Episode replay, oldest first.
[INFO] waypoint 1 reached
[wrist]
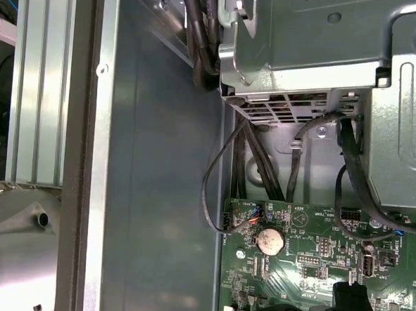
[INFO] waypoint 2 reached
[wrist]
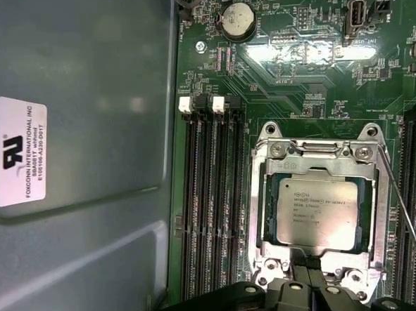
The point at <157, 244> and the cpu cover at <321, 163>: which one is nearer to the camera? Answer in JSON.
{"answer": "cpu cover at <321, 163>"}
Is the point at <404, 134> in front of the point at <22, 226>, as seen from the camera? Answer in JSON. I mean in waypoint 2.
{"answer": false}
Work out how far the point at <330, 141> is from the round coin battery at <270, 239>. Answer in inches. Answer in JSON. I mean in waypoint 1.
{"answer_in": 3.4}
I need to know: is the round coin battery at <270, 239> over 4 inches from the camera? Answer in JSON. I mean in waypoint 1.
{"answer": true}
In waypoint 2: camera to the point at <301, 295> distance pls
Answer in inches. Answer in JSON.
{"answer_in": 3.9}
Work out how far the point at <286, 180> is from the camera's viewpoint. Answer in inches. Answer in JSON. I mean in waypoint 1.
{"answer_in": 8.5}
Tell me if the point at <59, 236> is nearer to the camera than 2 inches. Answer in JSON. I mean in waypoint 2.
{"answer": false}
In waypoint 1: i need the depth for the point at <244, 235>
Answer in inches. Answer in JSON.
{"answer_in": 8.4}
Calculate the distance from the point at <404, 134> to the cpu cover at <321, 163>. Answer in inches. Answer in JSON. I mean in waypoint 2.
{"answer_in": 1.8}
